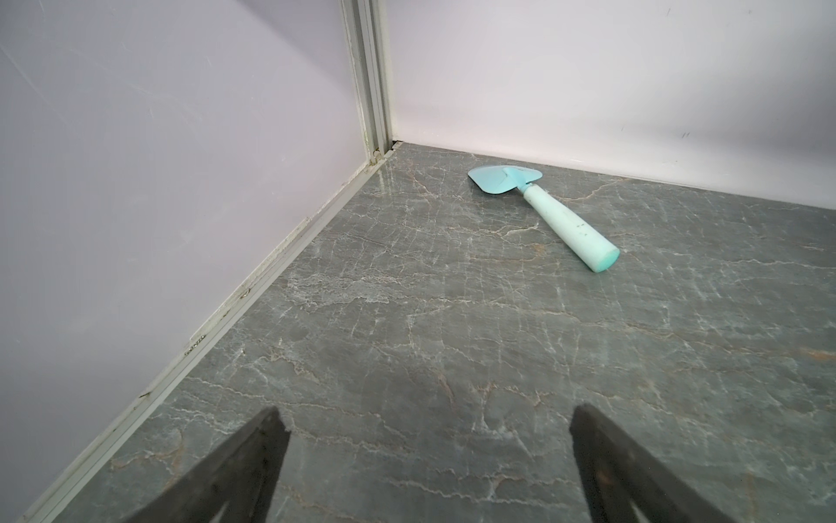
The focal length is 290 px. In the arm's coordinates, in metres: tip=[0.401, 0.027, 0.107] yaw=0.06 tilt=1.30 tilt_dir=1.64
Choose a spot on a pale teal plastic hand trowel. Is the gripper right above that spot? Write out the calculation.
Pale teal plastic hand trowel: at (542, 212)
Where the gripper would land: (427, 495)
Gap right in the image ~ 0.118 m
Gap up in the image ~ 0.207 m
Image right, in the arm's axes = (cos(yaw), sin(yaw)) = (cos(0.06), sin(0.06)) = (0.998, 0.060)
Image up, in the arm's axes = (-sin(yaw), cos(yaw)) = (-0.060, 0.998)
Move = gap right * image right + gap up * image up = 0.118 * (0.998, 0.060) + 0.207 * (-0.060, 0.998) = (0.105, 0.214) m
Target = tip + move = (0.401, 0.027) + (0.105, 0.214) = (0.506, 0.241) m
Length of the move = sqrt(0.105**2 + 0.214**2) = 0.238 m
Lined up (within 0.02 m)? 0.238 >= 0.02, so no
